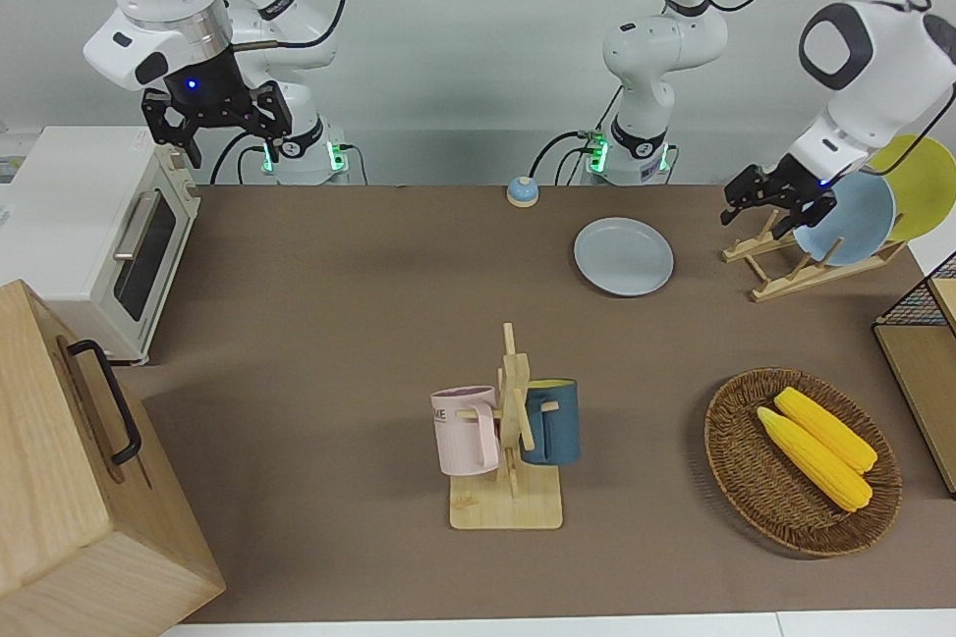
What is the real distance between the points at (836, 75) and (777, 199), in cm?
18.4
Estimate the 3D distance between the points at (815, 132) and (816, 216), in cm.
18.0
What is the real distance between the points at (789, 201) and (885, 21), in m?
0.254
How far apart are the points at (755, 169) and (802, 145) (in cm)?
10.1
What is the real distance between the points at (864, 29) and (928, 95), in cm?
10.6
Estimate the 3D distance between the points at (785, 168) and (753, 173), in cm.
4.1
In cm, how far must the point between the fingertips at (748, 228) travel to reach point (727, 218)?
5.2
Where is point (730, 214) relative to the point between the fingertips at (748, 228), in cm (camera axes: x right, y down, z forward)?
-4.1, -1.7, -3.2
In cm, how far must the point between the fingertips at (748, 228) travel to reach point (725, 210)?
5.9
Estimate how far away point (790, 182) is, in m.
0.827
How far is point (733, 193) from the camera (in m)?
0.872
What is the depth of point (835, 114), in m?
0.751
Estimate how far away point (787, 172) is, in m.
0.827
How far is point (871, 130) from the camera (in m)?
0.731
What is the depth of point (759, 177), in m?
0.842
